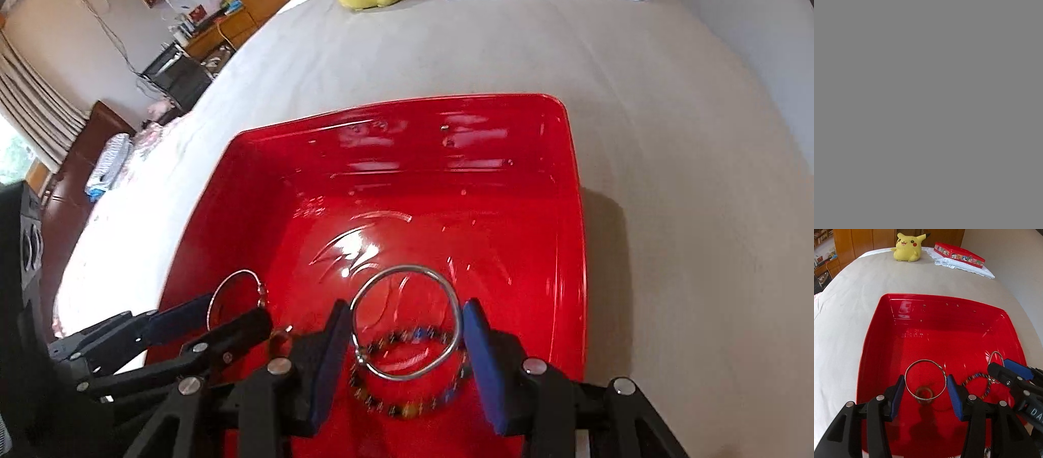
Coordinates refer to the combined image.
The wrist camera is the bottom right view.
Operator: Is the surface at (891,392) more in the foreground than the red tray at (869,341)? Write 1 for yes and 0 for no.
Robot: 1
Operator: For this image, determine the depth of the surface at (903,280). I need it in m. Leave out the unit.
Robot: 0.298
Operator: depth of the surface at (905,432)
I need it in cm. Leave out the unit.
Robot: 12.1
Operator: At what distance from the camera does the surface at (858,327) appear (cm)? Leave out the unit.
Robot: 19.6
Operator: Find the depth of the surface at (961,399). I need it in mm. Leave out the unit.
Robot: 74
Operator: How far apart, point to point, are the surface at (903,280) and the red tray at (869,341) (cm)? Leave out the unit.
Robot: 26.7
